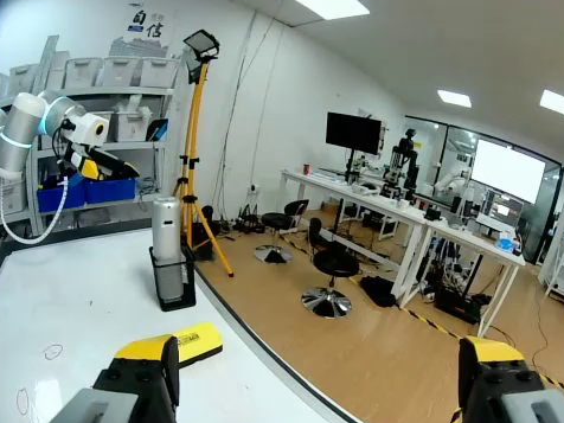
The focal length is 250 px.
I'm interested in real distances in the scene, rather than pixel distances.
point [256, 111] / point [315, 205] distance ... 187 centimetres
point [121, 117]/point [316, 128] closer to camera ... point [121, 117]
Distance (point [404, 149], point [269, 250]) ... 254 centimetres
